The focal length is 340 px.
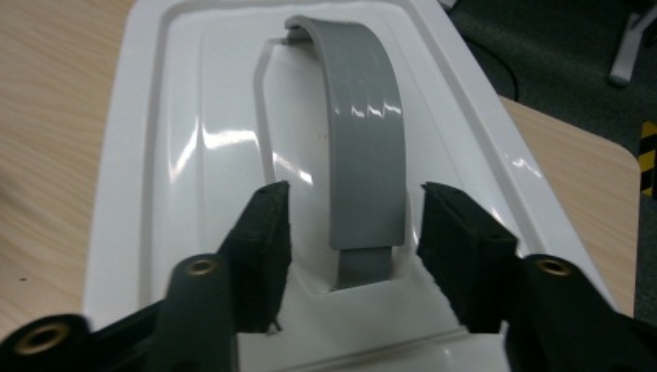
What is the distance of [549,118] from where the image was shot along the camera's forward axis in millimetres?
342

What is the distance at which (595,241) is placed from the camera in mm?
274

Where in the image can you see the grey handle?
(364, 140)

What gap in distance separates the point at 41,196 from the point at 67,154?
40 mm

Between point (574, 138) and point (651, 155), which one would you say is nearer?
point (574, 138)

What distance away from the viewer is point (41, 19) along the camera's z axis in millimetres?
358

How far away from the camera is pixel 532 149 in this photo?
1.047 ft

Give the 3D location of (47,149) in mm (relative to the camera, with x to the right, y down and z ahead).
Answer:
(-235, -30, 280)

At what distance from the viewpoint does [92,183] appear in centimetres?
26.8

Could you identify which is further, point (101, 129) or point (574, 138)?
point (574, 138)

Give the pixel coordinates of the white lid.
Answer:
[163,140]

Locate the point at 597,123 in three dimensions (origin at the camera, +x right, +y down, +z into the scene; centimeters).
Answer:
(99.4, -23.0, 123.3)

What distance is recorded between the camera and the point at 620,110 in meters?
1.272

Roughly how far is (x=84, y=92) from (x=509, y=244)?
37.3 cm

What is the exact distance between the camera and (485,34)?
143.7 centimetres

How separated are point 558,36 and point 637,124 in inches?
19.99

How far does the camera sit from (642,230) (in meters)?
1.025

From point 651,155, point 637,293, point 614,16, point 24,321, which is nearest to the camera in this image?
point 24,321

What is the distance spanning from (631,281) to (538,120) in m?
0.163
